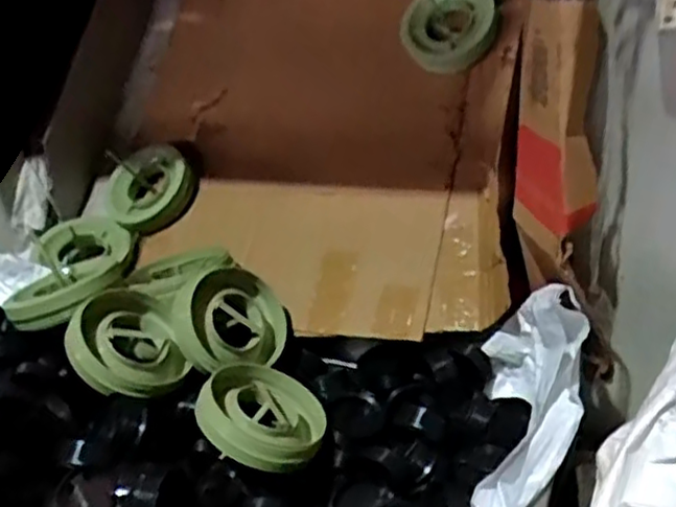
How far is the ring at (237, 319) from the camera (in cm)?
88.6
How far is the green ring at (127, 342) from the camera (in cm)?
81.6
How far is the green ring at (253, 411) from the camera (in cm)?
77.5
